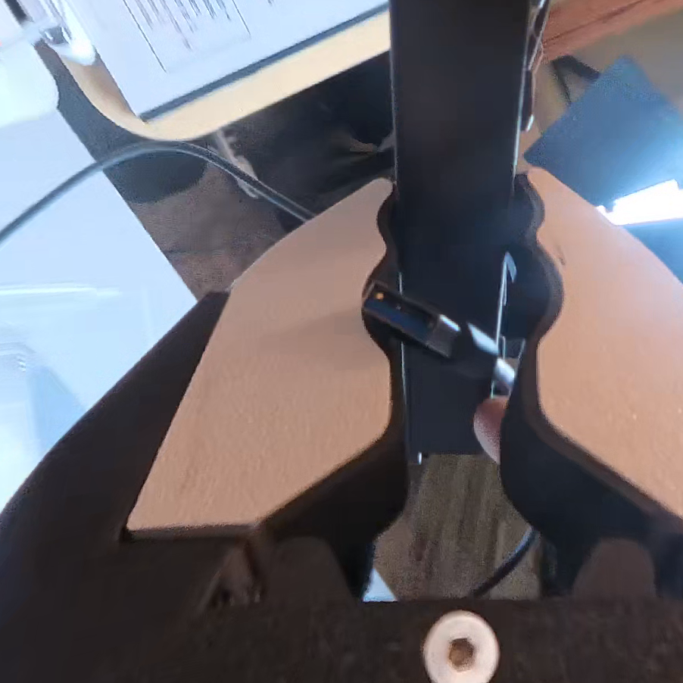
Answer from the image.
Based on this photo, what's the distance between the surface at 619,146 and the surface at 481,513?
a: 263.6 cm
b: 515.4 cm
a
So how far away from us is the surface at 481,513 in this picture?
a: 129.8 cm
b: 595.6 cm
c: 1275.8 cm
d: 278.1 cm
d
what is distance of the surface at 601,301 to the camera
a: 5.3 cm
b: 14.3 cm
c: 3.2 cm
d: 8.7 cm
d
